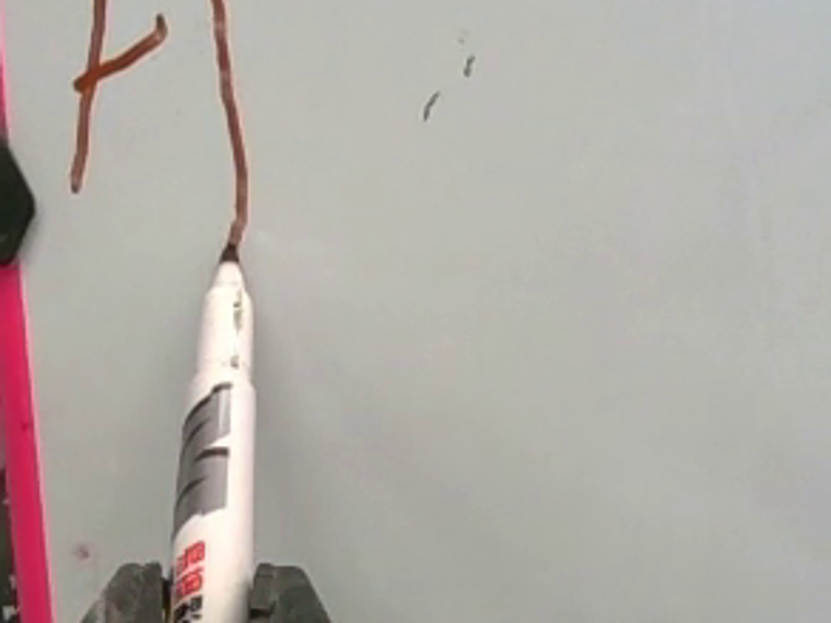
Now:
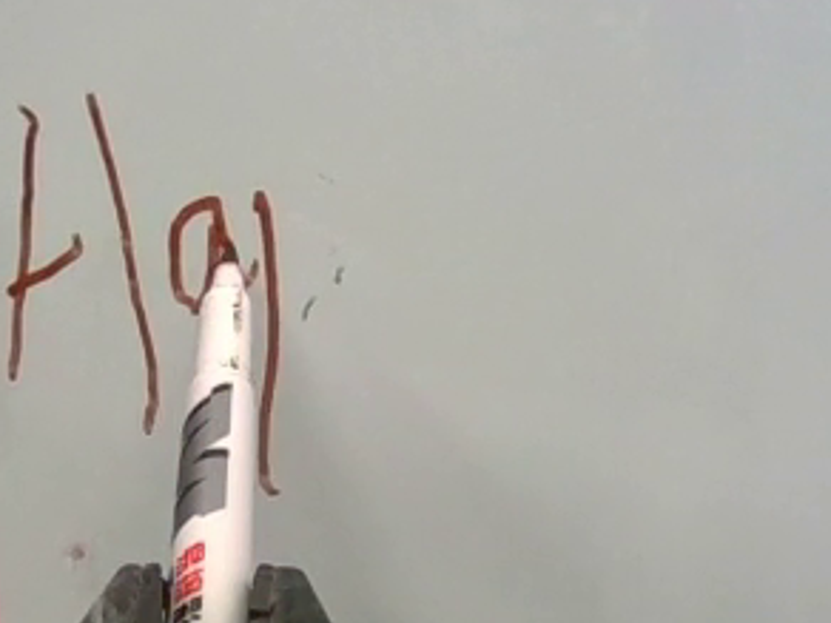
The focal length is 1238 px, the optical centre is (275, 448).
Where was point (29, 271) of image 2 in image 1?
[101, 60]
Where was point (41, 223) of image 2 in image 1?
[118, 1]
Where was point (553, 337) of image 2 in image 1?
[717, 143]
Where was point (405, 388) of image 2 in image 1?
[539, 204]
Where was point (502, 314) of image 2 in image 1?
[660, 115]
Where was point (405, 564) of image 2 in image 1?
[523, 411]
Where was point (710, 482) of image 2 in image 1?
out of view
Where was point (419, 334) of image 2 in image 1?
[562, 139]
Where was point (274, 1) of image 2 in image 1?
out of view
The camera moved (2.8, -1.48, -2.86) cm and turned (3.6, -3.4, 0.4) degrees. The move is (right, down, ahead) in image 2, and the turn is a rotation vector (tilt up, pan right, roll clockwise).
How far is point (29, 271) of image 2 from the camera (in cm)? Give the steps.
Same point in image 1: (101, 60)
Lens distortion: small
Without the rotation = (101, 60) rotated by (-3.6, 3.4, -0.4) degrees = (175, 147)
Shift in x = 175 - 29 = 146 px
Pixels from centre = 175 - 275 = -100 px
Depth = (focal length × move right - pixels from centre × move ahead) / shift = (1238 × 2.8 - (-100) × (-2.86)) / 146 = (3466.4 - 286) / 146 = 3180.4 / 146 = 21.8 cm
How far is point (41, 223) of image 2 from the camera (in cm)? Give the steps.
Same point in image 1: (118, 1)
Lens distortion: small
Without the rotation = (118, 1) rotated by (-3.6, 3.4, -0.4) degrees = (192, 90)
Shift in x = 192 - 41 = 151 px
Pixels from centre = 192 - 275 = -83 px
Depth = (focal length × move right - pixels from centre × move ahead) / shift = (1238 × 2.8 - (-83) × (-2.86)) / 151 = (3466.4 - 237.38) / 151 = 3229.02 / 151 = 21.4 cm
